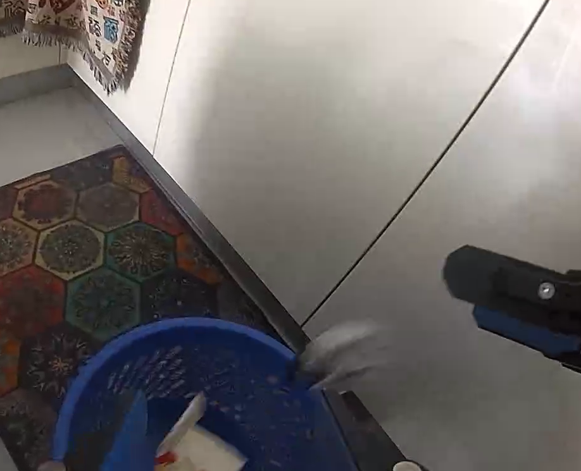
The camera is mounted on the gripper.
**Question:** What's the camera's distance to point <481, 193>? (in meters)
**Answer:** About 0.338 m.

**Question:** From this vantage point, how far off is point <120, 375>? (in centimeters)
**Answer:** About 32.8 cm.

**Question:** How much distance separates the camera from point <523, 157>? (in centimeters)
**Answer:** About 30.0 cm.

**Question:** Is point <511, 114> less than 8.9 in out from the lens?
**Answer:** No.

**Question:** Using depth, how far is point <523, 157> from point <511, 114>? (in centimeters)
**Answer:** About 3.8 cm.

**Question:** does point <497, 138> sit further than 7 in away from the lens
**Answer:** Yes.

